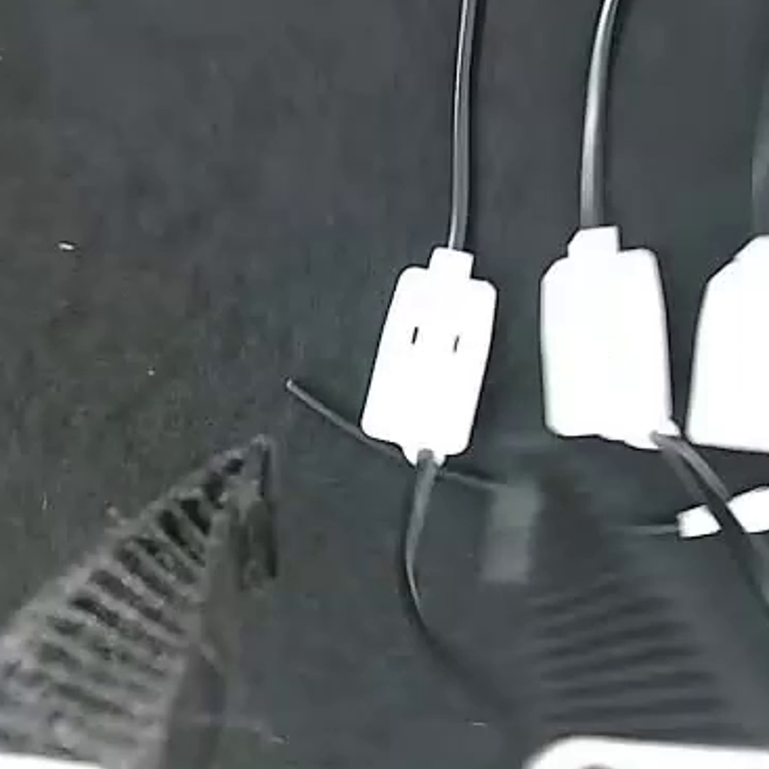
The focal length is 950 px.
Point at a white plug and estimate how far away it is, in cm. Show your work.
Location: (604, 311)
Endpoints: (597, 229), (610, 438)
Apparent size = √((610 - 597)² + (438 - 229)²) = 209 px
Real size ≈ 6.0 cm
Depth = focal length · real size / apparent size = 950 · 6.0 / 209 = 27.3 cm
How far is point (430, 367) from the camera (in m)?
0.276
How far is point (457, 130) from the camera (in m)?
0.274
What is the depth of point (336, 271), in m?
0.278
